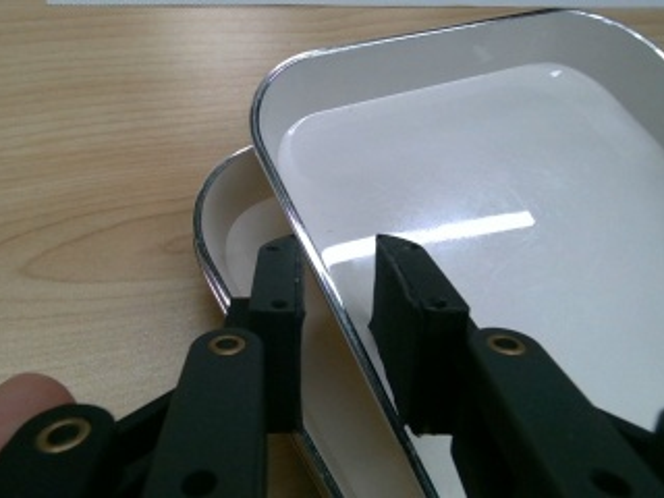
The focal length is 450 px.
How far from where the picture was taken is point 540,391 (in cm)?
6.0

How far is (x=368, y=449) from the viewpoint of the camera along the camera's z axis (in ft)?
0.320

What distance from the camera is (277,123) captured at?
16.0 cm

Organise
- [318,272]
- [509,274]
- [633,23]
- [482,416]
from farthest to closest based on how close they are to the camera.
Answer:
1. [633,23]
2. [509,274]
3. [318,272]
4. [482,416]

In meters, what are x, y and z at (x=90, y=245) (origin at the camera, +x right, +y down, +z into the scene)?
(-0.072, -0.001, 0.129)

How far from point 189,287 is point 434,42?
0.130 metres

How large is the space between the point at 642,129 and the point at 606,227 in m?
0.048

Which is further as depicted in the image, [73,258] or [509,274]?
[509,274]

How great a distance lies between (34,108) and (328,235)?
0.114 metres

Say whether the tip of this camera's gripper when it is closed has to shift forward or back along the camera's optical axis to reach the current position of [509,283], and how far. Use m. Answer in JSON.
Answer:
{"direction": "forward", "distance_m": 0.031}

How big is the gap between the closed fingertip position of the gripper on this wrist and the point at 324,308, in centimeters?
0.9

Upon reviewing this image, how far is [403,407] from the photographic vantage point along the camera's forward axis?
3.19 inches

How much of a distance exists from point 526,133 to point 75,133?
0.168 meters

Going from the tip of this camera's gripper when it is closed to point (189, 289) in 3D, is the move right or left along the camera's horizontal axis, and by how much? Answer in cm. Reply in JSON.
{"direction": "left", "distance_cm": 4.3}

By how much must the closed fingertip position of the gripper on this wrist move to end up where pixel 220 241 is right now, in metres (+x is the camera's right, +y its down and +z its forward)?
(-0.034, -0.010, 0.019)

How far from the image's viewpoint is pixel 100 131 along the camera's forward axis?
152mm

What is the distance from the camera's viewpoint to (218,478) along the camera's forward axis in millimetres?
45

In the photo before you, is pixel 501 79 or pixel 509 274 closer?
pixel 509 274

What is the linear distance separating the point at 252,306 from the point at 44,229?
0.091 meters

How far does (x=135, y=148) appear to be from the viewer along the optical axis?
0.152m

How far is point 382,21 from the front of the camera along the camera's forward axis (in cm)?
23.3

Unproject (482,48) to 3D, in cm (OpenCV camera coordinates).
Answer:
(6.0, -8.0, 18.5)

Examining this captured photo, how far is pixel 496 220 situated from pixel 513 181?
2.1cm

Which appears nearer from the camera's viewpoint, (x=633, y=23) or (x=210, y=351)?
(x=210, y=351)

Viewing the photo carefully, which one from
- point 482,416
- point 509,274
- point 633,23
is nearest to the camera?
point 482,416

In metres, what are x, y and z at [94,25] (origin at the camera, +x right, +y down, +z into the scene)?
(-0.100, -0.094, 0.181)

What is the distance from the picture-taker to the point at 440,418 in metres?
0.079
